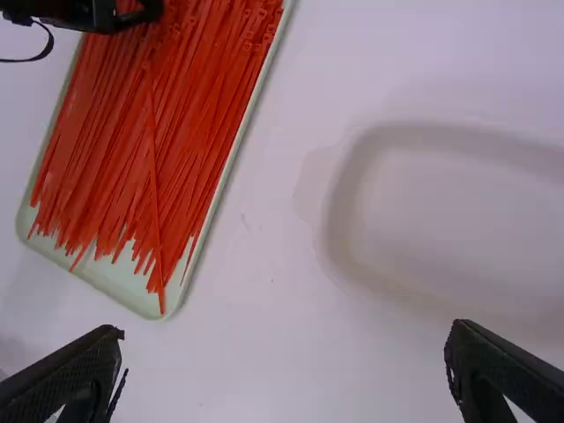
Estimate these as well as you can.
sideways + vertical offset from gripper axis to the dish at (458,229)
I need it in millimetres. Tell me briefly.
You'd move 134 millimetres right and 52 millimetres down.
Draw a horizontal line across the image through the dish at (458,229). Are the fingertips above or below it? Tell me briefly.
The fingertips appear below the dish at (458,229) in the image.
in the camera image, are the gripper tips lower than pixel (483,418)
Nope.
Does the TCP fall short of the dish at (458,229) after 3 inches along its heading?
Yep
